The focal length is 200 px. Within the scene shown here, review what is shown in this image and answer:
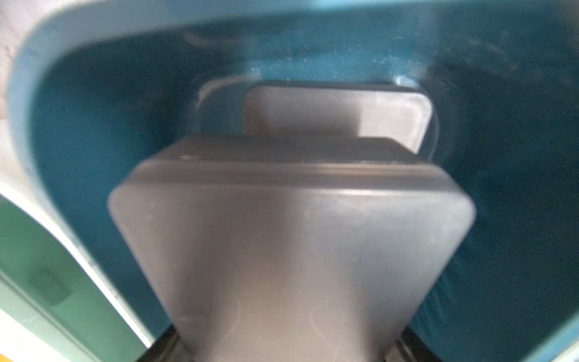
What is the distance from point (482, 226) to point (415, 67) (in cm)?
6.6

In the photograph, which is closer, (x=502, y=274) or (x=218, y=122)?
(x=502, y=274)

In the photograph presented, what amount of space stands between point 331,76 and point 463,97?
51 mm

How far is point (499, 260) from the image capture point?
0.249ft

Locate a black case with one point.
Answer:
(291, 250)

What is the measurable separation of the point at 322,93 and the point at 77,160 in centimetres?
8.4

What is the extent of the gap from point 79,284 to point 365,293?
0.461 ft

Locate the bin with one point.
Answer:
(93, 94)

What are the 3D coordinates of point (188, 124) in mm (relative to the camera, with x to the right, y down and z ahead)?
(-51, -31, 106)

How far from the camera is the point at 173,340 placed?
0.210 ft

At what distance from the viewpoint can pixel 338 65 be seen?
8.4 cm

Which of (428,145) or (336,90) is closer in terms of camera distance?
(336,90)

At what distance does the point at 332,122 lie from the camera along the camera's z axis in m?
0.07

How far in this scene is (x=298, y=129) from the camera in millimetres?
78

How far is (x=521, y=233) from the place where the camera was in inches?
2.67

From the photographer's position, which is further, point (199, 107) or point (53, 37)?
point (199, 107)

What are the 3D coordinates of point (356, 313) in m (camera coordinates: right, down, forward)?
(0.019, 0.032, 0.056)

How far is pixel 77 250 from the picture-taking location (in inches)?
3.13

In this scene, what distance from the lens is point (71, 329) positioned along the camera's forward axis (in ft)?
0.35
